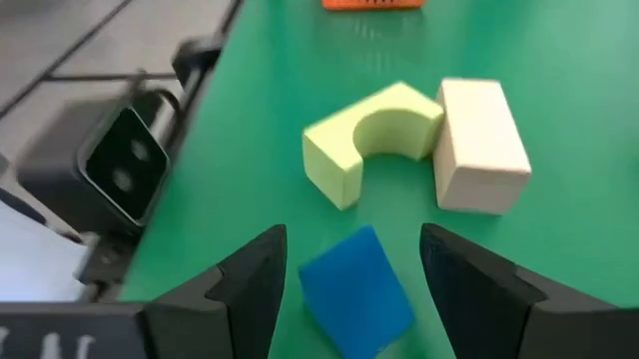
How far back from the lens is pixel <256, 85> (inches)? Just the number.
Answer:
8.4
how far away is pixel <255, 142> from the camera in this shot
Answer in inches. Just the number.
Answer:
7.1
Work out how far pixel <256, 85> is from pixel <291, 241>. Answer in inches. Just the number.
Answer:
4.8
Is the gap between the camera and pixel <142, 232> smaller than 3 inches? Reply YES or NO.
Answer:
NO.
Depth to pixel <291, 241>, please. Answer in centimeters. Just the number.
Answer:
13.8
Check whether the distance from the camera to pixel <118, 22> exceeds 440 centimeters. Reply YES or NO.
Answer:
NO.
